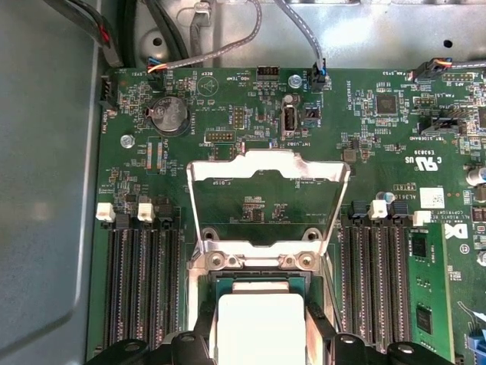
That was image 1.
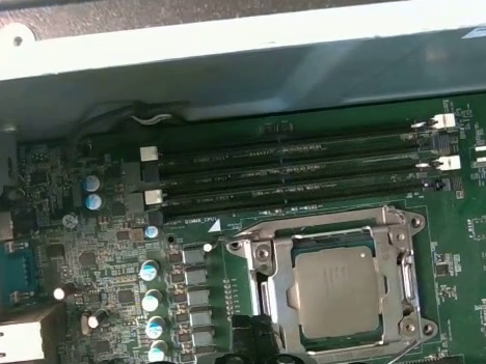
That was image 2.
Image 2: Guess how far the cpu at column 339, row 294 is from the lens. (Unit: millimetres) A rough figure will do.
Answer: 205 millimeters
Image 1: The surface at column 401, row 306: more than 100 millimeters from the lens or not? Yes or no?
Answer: yes
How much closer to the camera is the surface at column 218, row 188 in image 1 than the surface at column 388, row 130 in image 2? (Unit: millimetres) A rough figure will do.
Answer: 45 millimeters
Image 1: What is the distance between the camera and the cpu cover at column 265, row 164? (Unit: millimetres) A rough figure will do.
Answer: 111 millimeters
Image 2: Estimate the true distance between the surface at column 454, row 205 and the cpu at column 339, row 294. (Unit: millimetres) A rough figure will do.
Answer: 77 millimeters
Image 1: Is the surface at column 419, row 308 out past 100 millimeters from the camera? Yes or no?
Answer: yes
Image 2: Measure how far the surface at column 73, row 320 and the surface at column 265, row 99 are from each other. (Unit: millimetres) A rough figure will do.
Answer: 146 millimeters
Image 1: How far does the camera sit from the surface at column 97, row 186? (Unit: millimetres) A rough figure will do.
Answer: 167 millimeters
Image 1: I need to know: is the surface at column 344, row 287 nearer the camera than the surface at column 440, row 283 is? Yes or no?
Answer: no
